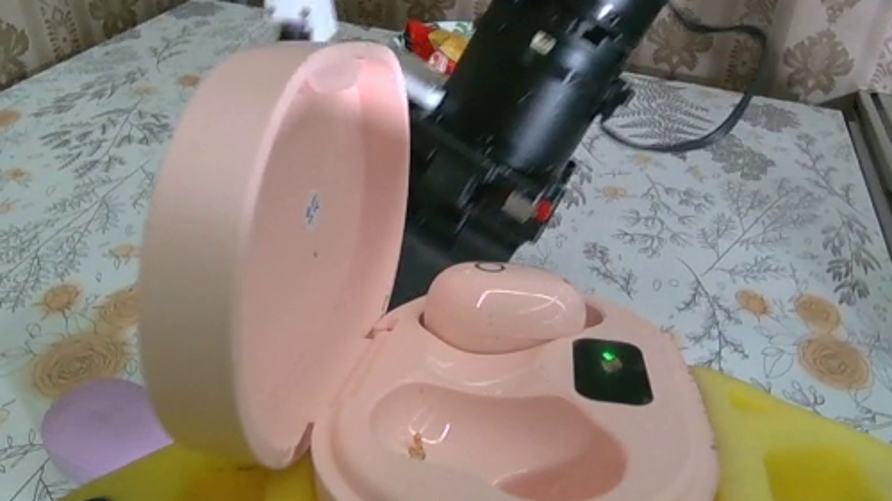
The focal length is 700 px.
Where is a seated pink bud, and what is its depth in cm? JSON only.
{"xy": [498, 307], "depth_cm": 8.4}
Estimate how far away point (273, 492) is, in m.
0.062
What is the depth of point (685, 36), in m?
0.727
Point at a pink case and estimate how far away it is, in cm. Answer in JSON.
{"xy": [520, 446], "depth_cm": 6.9}
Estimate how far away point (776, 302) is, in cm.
42.7
